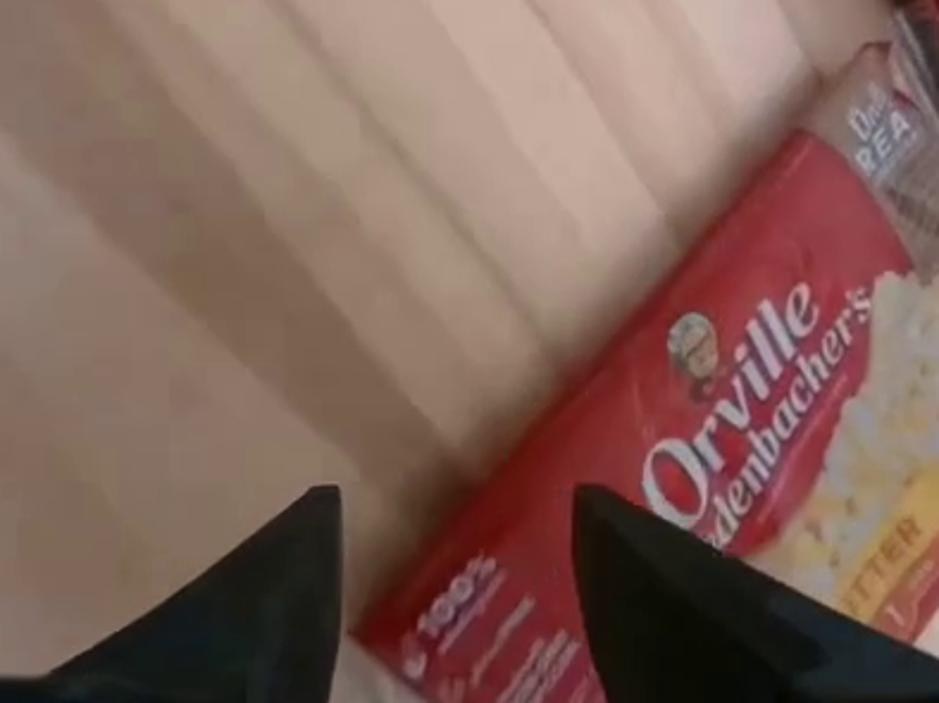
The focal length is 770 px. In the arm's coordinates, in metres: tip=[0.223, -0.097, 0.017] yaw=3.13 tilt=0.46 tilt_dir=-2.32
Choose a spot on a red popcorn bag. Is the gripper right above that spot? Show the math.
Red popcorn bag: pixel (823, 399)
Spot straight below the gripper: (396, 481)
Offset right in the picture ≈ 0.086 m
Offset up in the picture ≈ 0.014 m
Picture right, in the arm's axes = (cos(yaw), sin(yaw)) = (cos(3.13), sin(3.13)) = (-1.000, 0.012)
Picture up, in the arm's axes = (-sin(yaw), cos(yaw)) = (-0.012, -1.000)
Move = offset right × picture right + offset up × picture up = 0.086 × (-1.000, 0.012) + 0.014 × (-0.012, -1.000) = (-0.086, -0.013) m
Goal = tip + move = (0.223, -0.097) + (-0.086, -0.013) = (0.137, -0.110) m
Distance to move = √((-0.086)² + (-0.013)²) = 0.087 m
Lined up (within 0.02 m)? 0.087 ≥ 0.02, so no
